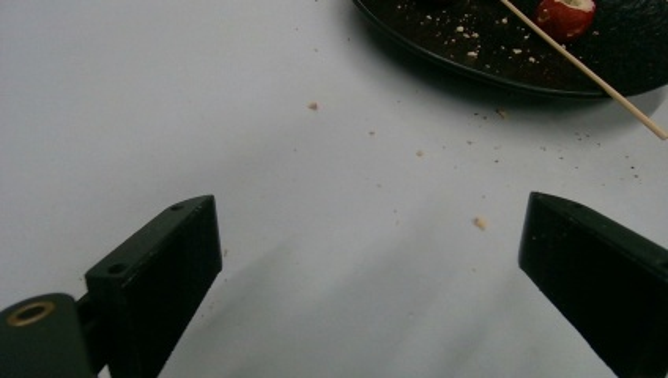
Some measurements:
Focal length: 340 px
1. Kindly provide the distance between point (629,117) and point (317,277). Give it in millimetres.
Roughly 191 mm.
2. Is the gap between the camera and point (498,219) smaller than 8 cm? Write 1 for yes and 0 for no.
0
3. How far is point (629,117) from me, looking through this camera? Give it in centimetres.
Roughly 18.4 cm from the viewpoint.
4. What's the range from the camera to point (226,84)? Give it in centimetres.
Point (226,84) sits about 17.4 cm away.
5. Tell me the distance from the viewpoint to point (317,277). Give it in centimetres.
It's 12.0 cm away.
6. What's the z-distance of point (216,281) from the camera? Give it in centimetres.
11.7 cm.
